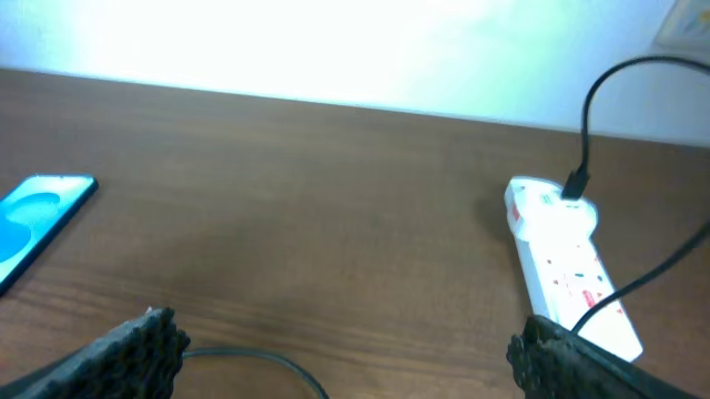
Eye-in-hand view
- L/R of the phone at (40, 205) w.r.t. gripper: left
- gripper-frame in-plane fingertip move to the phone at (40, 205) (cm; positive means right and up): -31.1, -8.2
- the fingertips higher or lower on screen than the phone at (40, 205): lower
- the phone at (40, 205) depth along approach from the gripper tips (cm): 24.4
